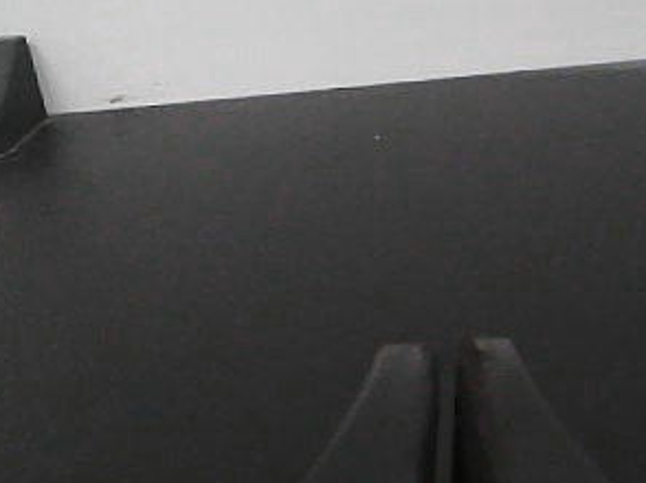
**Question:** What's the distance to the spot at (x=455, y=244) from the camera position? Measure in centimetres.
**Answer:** Around 60 centimetres.

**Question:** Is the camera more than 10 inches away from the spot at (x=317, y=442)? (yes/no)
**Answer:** yes

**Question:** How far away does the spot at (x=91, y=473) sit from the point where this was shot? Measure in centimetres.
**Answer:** About 46 centimetres.

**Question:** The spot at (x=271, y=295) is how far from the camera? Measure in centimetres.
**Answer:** Around 58 centimetres.

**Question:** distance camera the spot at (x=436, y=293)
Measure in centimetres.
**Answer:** Estimated at 55 centimetres.

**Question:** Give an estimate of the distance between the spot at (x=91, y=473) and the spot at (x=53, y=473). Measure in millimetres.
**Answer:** Around 16 millimetres, point to point.

